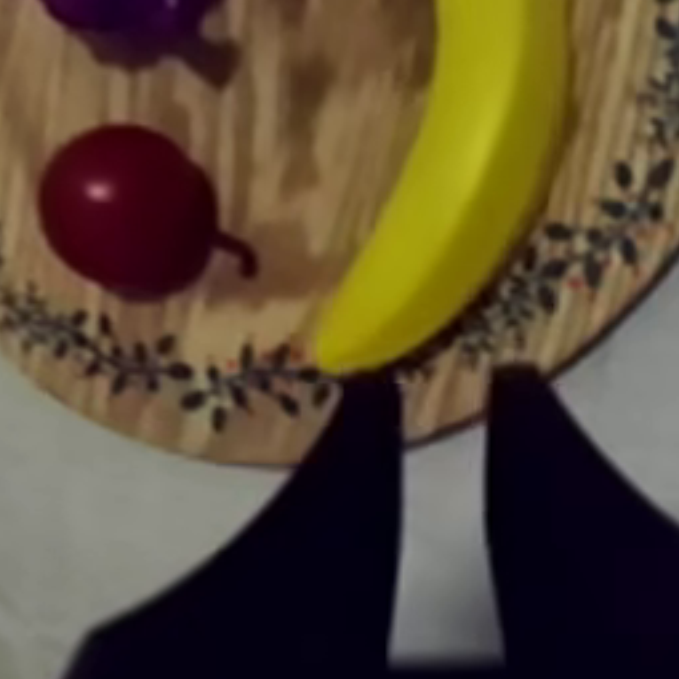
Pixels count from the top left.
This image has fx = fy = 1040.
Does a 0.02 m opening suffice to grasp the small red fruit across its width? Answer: No.
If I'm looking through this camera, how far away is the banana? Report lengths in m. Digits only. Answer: 0.270
